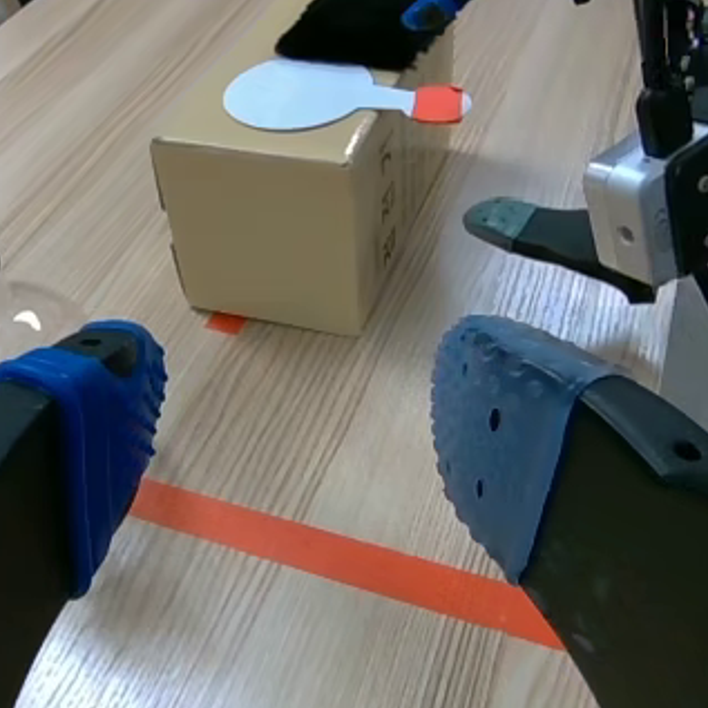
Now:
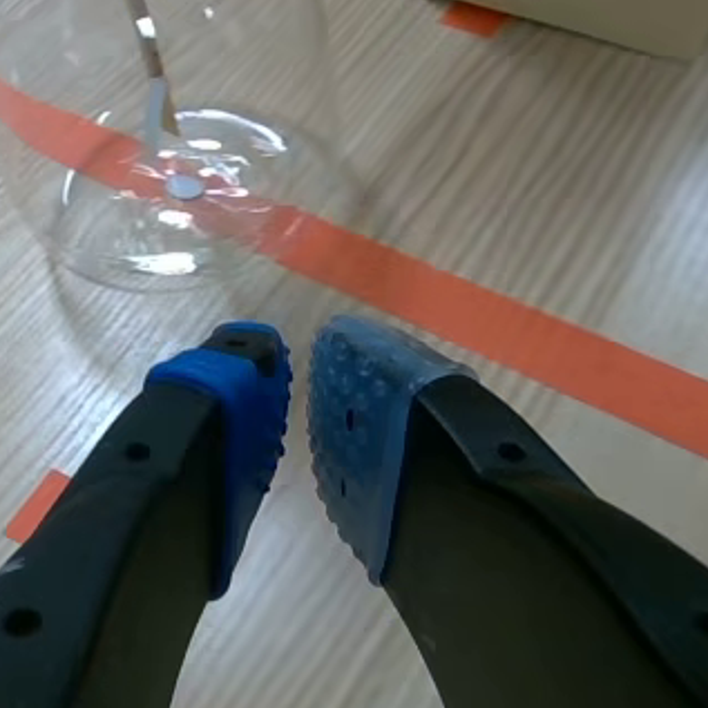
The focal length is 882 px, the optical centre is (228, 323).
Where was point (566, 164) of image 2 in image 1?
[284, 415]
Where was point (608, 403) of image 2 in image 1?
[310, 565]
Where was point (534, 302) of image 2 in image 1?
[266, 509]
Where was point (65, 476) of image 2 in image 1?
out of view
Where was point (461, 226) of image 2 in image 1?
[221, 466]
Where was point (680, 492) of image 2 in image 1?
[350, 612]
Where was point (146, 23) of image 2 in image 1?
hidden
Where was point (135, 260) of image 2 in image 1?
hidden
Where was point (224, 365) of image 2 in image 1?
on the gripper
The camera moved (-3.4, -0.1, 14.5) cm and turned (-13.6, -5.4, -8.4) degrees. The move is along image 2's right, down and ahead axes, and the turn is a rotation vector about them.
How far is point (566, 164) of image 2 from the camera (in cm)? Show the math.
Same point in image 1: (284, 415)
Lens distortion: small
With the camera's turn undone = (284, 415) rotated by (13.6, 5.4, 8.4) degrees = (370, 219)
Parallax in x = 370 - 566 = -196 px
Pixels from centre = 370 - 228 = 142 px
Depth = (focal length * move right - pixels from centre * move ahead) / parallax = (882 * (-3.4) - 142 * 14.5) / (-196) = (-2998.8 - 2059) / (-196) = -5057.8 / (-196) = 25.8 cm
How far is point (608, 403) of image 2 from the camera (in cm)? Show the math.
Same point in image 1: (310, 565)
Lens distortion: small
With the camera's turn undone = (310, 565) rotated by (13.6, 5.4, 8.4) degrees = (370, 367)
Parallax in x = 370 - 608 = -238 px
Pixels from centre = 370 - 228 = 142 px
Depth = (focal length * move right - pixels from centre * move ahead) / parallax = (882 * (-3.4) - 142 * 14.5) / (-238) = (-2998.8 - 2059) / (-238) = -5057.8 / (-238) = 21.3 cm
